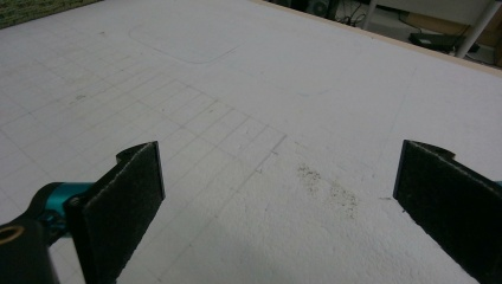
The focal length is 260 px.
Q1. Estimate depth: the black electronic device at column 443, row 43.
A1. about 180.7 cm

